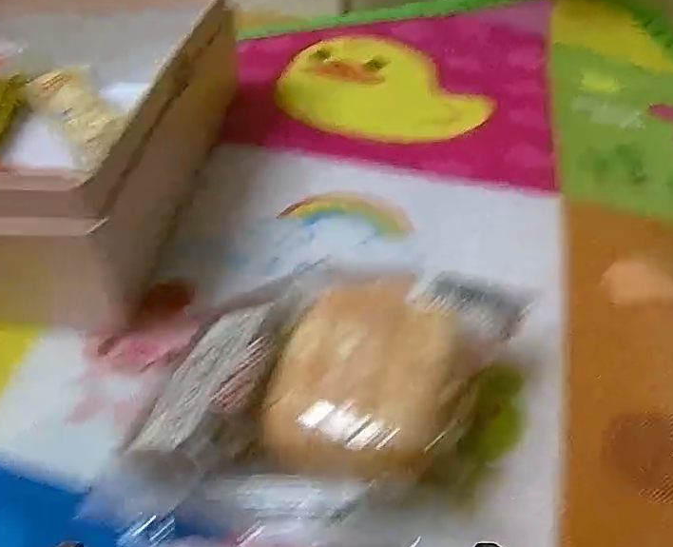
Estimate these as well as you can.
Input: Does the flat packet at (x=210, y=381) lie farther from the camera than point (x=52, y=139)? Answer yes or no.
Output: no
Input: Does point (x=451, y=102) lie farther from the camera than the box at (x=39, y=191)? Answer yes or no.
Output: yes
Input: Does point (x=294, y=364) lie farther from the camera than point (x=275, y=46)? Answer yes or no.
Output: no
Input: Does point (x=403, y=21) lie farther from the camera than point (x=368, y=271)? Answer yes or no.
Output: yes
Input: depth from camera for point (x=5, y=435)
Report lengths in mm. Leave out the unit.
Output: 221
Input: The box at (x=39, y=191) is how far from point (x=5, y=435) in mm? Leave out the unit.
Output: 84
Input: How far do you reckon point (x=275, y=46) is from point (x=451, y=102) in mm? Leave out the unit.
Output: 125
